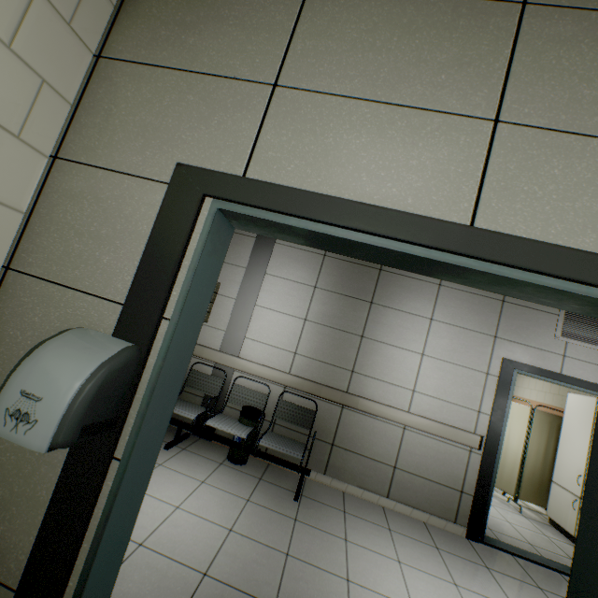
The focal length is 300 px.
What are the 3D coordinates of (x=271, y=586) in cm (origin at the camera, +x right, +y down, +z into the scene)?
(-19, 199, 207)

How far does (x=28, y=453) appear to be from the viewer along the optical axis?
3.42 feet

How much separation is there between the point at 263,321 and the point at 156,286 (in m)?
3.25

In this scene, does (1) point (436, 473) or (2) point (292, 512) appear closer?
(2) point (292, 512)

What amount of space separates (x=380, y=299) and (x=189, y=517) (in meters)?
3.19

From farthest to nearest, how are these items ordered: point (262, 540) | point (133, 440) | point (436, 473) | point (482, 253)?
point (436, 473)
point (262, 540)
point (133, 440)
point (482, 253)

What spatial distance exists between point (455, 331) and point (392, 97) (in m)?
3.54

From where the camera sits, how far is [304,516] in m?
3.00

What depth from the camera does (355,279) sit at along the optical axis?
4.23 m

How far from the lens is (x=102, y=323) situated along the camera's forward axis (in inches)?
42.9

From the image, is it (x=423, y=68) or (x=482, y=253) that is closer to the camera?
(x=482, y=253)

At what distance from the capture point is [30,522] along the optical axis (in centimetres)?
100

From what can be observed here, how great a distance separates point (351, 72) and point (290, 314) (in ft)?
10.9

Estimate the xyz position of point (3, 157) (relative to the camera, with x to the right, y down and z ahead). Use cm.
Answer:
(-108, -51, 109)

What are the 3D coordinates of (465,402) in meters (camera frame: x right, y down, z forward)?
(2.12, 1.31, 3.80)

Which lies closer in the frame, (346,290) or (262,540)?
(262,540)

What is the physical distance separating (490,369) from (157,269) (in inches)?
164

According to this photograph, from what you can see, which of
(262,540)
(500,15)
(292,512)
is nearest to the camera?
(500,15)

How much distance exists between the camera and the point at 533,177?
98 cm

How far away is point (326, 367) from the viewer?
13.4 ft

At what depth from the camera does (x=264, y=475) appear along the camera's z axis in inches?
142

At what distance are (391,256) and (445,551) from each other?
3.67m

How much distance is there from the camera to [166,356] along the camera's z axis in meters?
1.05
